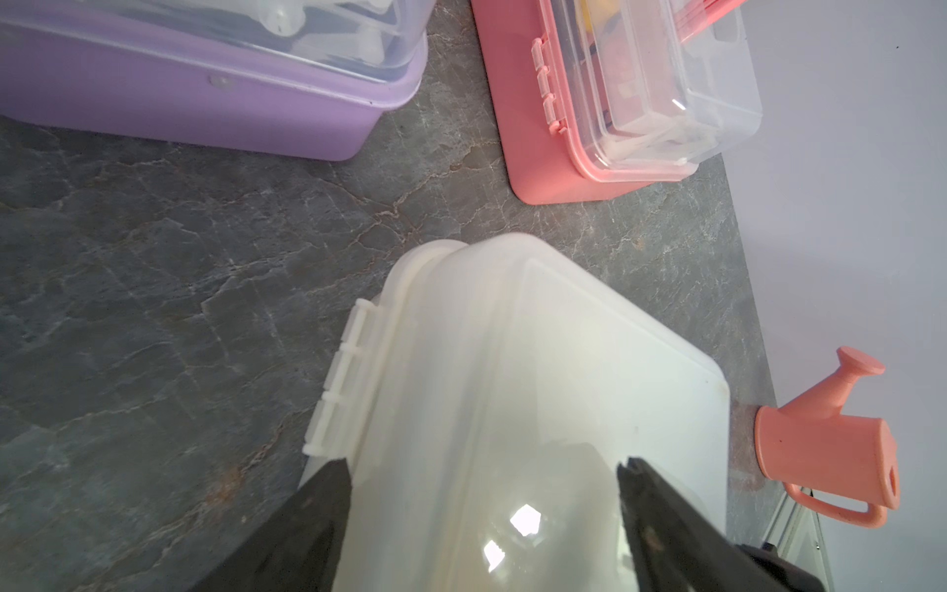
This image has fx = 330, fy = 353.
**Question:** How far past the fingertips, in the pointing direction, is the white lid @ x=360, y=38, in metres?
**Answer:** roughly 0.081 metres

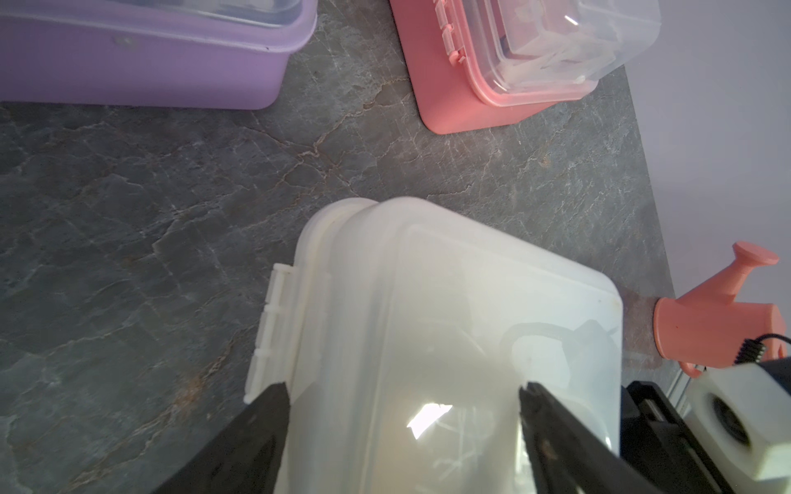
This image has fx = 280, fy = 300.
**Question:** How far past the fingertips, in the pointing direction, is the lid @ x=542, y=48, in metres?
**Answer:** roughly 0.142 metres

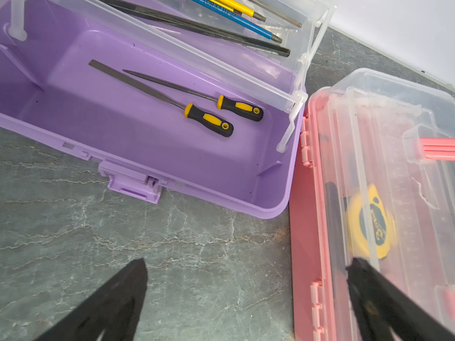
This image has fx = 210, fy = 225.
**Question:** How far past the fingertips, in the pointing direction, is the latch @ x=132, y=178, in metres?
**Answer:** roughly 0.071 metres

